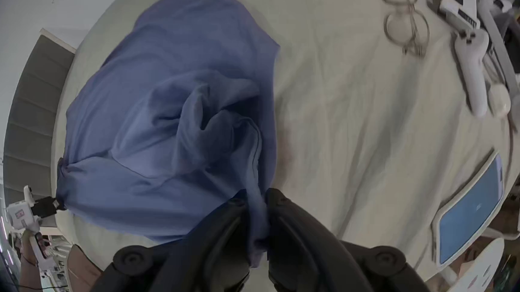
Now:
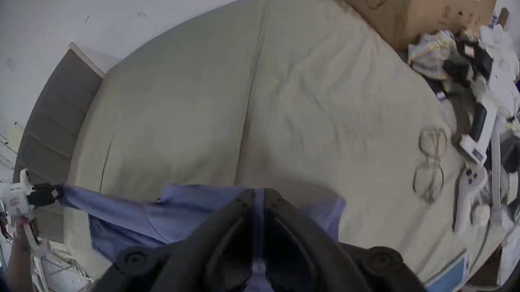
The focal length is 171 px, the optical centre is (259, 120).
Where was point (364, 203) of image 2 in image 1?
[313, 47]
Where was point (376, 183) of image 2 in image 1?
[326, 25]
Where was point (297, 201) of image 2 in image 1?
[222, 57]
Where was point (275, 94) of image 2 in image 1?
out of view
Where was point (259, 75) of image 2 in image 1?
out of view
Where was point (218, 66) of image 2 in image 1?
out of view
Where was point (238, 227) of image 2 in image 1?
on the gripper
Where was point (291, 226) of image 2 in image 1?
on the gripper
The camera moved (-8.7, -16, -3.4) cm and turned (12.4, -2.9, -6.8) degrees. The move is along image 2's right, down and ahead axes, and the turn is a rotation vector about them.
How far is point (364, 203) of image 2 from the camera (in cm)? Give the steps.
In image 1: (313, 47)
Lens distortion: too large to triangulate
Estimated depth ≈ 21.0 cm
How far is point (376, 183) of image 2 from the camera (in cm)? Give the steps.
In image 1: (326, 25)
Lens distortion: too large to triangulate
Estimated depth ≈ 21.8 cm
